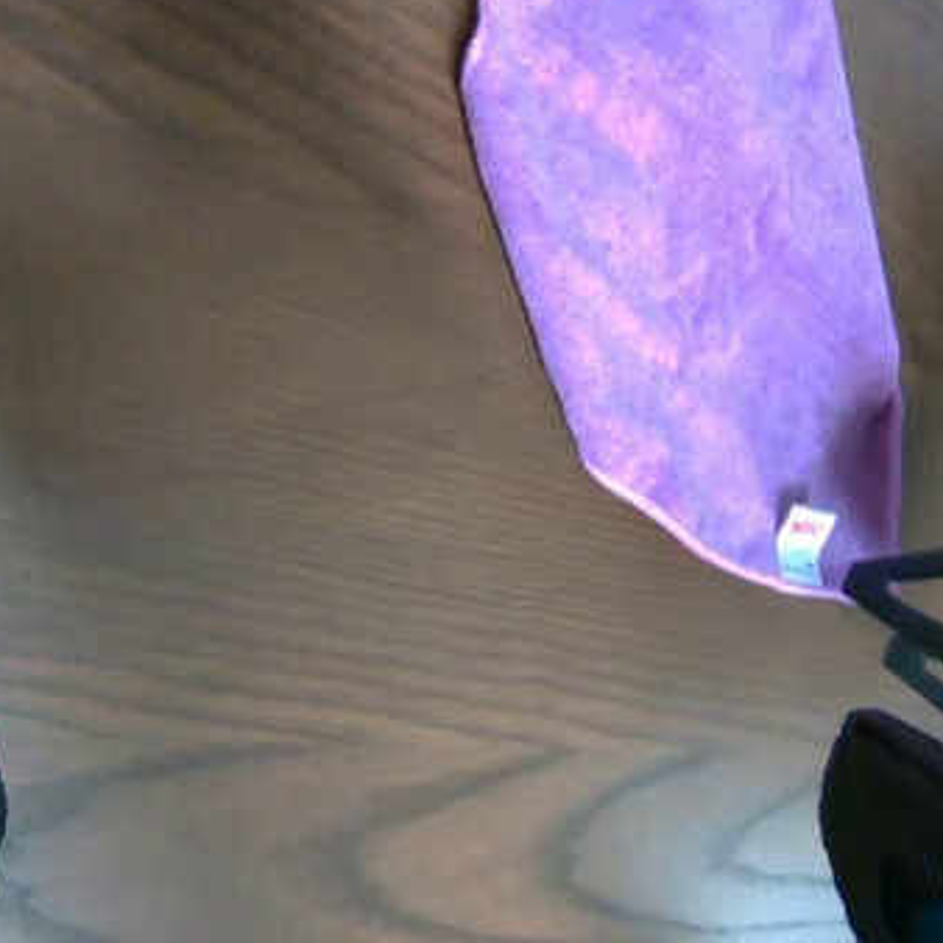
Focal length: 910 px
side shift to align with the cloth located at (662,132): 4 in right
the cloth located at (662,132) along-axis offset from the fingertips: 12 in
